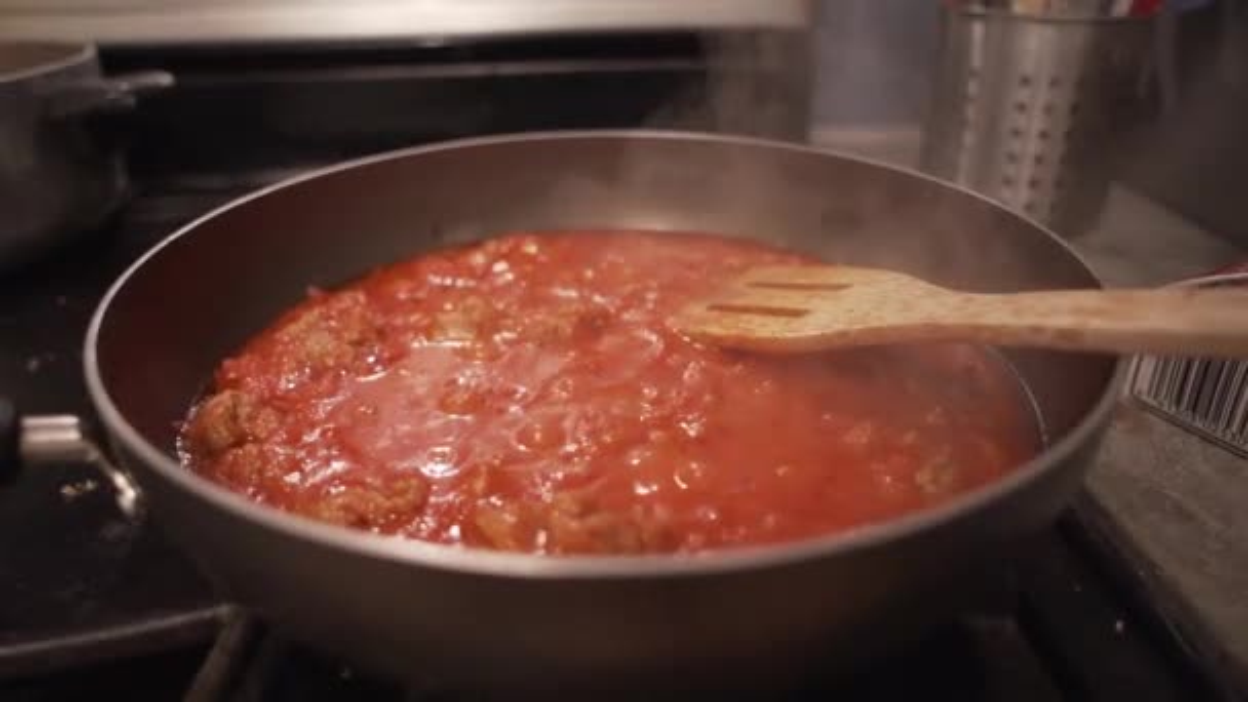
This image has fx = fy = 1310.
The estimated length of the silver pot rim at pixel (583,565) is 10 in.
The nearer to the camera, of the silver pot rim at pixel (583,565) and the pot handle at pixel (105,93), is the silver pot rim.
